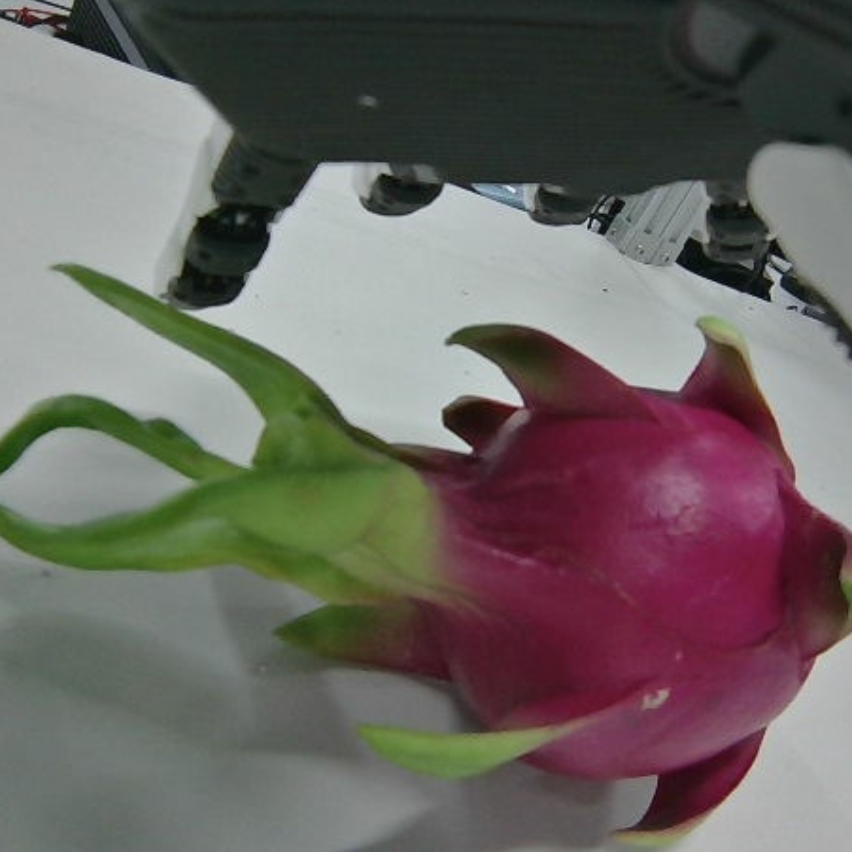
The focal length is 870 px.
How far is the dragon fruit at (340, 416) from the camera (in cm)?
18.7
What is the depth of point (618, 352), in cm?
55.4
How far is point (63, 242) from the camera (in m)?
0.34
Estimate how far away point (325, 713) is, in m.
0.22
